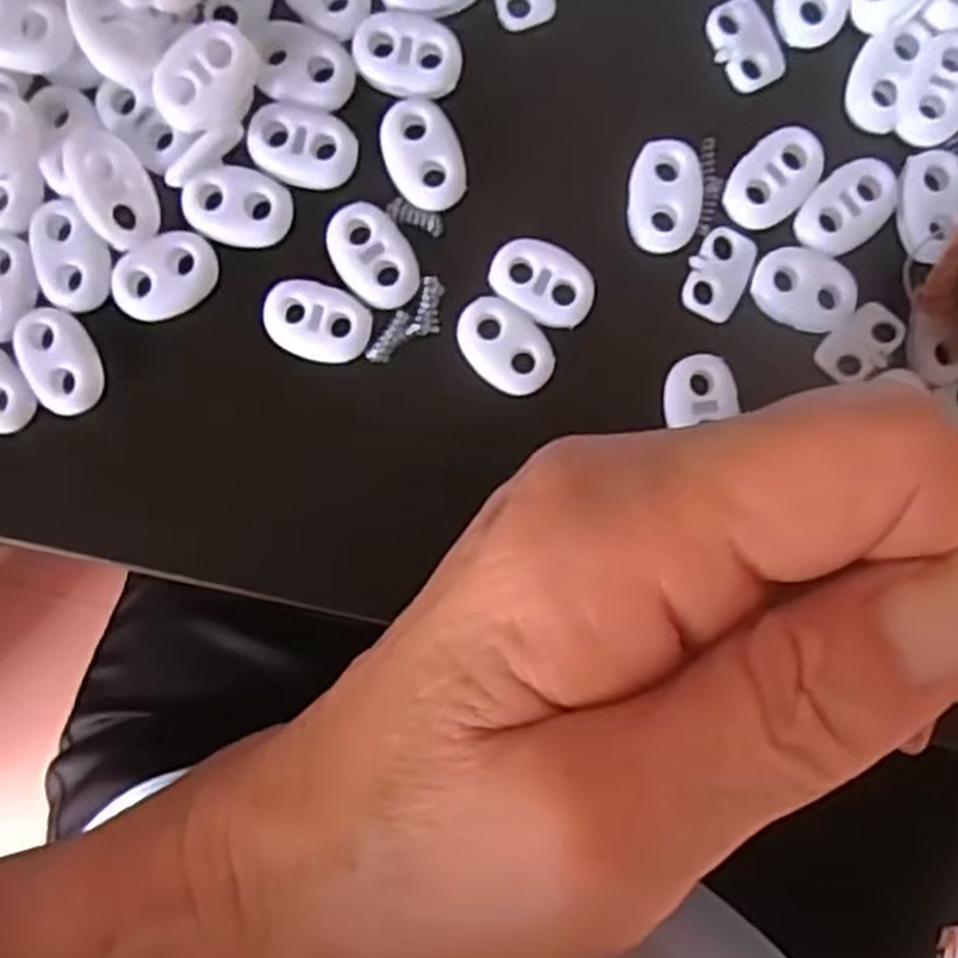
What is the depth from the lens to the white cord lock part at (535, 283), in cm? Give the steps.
Edge pixels: (498, 250), (588, 313)
Real size across the view ≈ 2.4 cm
Apparent size = √((588 − 498)² + (313 − 250)²) = 110 px
Focal length ≈ 900 px
Distance from the camera = focal length × real size ÷ apparent size = 900 × 2.4 ÷ 110 = 19.6 cm
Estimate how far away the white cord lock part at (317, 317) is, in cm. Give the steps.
Edge pixels: (262, 321), (372, 321)
Real size across the view ≈ 2.4 cm
Apparent size = 372 − 262 = 110 px
Distance from the camera = focal length × real size ÷ apparent size = 900 × 2.4 ÷ 110 = 19.6 cm
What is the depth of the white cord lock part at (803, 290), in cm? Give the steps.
Edge pixels: (749, 290), (857, 290)
Real size across the view ≈ 2.3 cm
Apparent size = 857 − 749 = 108 px
Distance from the camera = focal length × real size ÷ apparent size = 900 × 2.3 ÷ 108 = 19.2 cm
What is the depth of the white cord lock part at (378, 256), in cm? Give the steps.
Edge pixels: (339, 209), (404, 305)
Real size across the view ≈ 2.5 cm
Apparent size = √((404 − 339)² + (305 − 209)²) = 116 px
Distance from the camera = focal length × real size ÷ apparent size = 900 × 2.5 ÷ 116 = 19.4 cm
